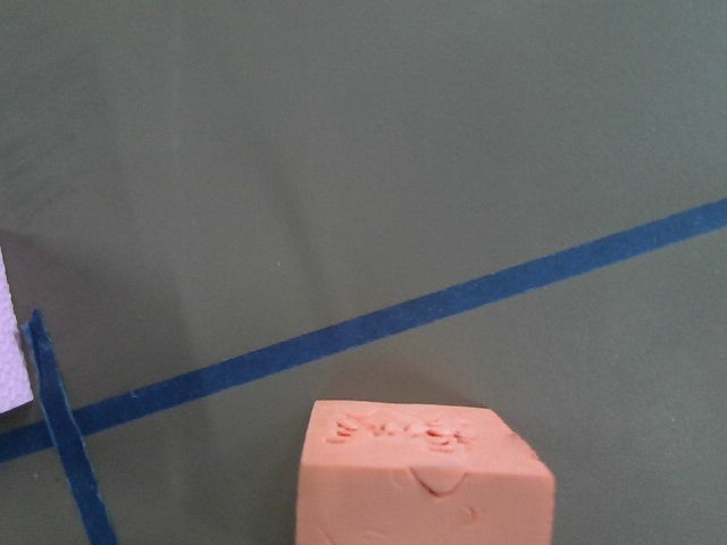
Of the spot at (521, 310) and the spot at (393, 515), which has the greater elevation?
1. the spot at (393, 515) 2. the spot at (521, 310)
1. the spot at (393, 515)
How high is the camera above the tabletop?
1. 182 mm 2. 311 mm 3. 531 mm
1. 182 mm
